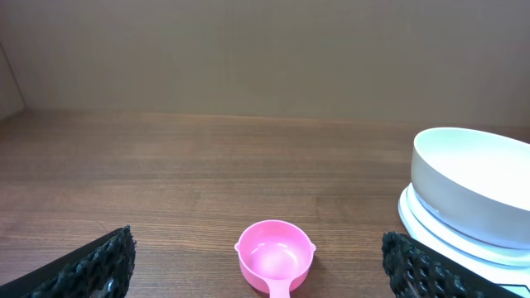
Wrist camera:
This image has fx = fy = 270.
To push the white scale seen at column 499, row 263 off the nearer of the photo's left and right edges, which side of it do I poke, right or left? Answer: Left
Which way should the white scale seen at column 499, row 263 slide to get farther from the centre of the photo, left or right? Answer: Right
